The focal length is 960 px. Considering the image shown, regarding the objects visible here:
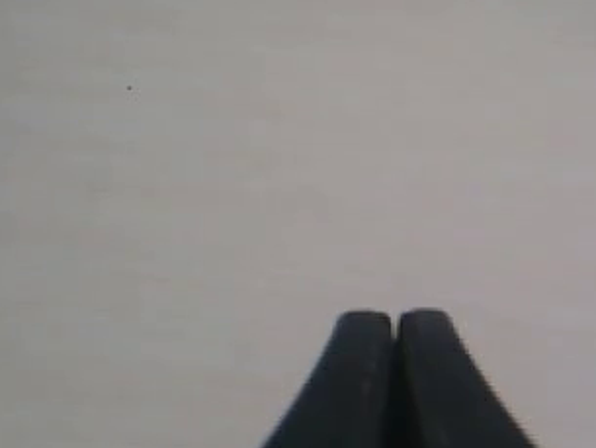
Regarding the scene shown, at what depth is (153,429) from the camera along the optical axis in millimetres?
336

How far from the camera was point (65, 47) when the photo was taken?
20.44 inches

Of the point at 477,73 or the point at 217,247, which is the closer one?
the point at 217,247

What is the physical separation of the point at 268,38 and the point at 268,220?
0.519 feet

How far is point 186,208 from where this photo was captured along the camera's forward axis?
0.42 m

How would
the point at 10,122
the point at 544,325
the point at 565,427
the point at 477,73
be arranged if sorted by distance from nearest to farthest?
1. the point at 565,427
2. the point at 544,325
3. the point at 10,122
4. the point at 477,73

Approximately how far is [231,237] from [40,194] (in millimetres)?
86

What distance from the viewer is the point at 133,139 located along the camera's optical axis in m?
0.46

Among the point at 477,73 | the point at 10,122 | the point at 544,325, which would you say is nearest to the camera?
the point at 544,325

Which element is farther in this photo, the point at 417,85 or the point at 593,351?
the point at 417,85

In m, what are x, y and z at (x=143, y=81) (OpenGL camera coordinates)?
(-0.079, 0.074, -0.500)

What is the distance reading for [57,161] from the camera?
444mm

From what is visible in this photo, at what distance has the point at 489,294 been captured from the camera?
38.9cm

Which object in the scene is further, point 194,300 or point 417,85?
point 417,85

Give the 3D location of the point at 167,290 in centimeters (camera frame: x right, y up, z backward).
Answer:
(-5.0, -2.5, -38.5)

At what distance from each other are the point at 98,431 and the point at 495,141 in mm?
237

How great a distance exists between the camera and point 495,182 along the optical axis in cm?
44.7

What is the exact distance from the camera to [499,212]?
42.9cm

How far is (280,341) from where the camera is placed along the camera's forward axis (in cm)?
36.7

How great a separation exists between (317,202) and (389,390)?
333mm

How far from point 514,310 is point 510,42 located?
0.731 ft

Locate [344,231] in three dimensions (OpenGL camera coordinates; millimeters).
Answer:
(20, -3, -416)

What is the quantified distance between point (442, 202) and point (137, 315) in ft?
0.47
